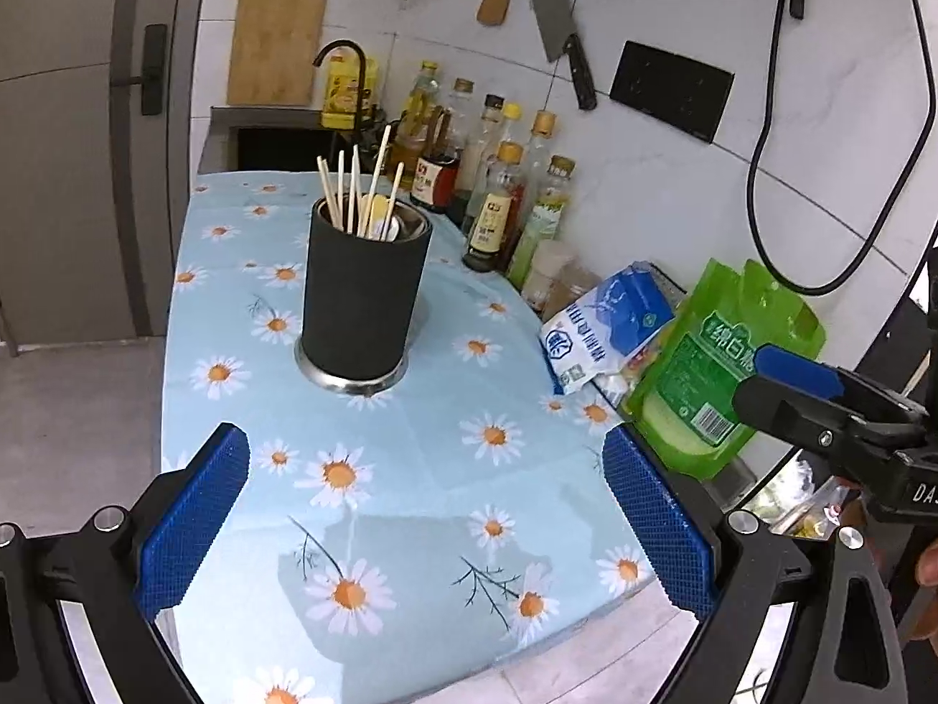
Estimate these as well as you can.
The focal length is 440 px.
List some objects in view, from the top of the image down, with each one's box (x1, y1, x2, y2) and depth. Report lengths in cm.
- glass sauce bottle: [462, 141, 525, 272], 62.3 cm
- black cylindrical utensil holder: [296, 199, 432, 394], 36.8 cm
- green plastic pouch: [626, 259, 825, 480], 40.6 cm

